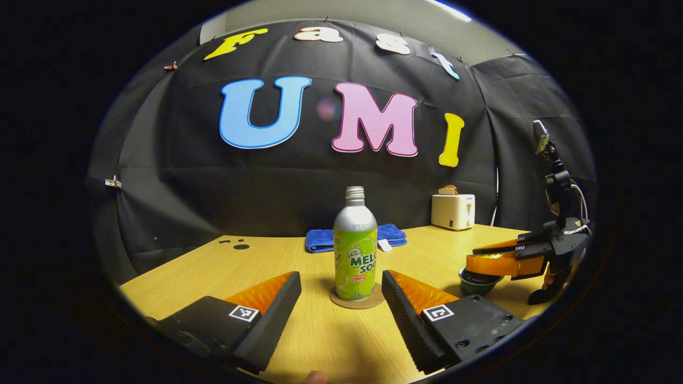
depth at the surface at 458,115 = 0.65 m.
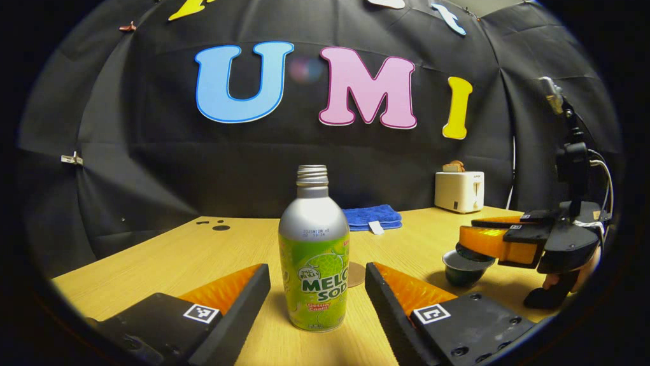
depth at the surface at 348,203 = 0.66 m.
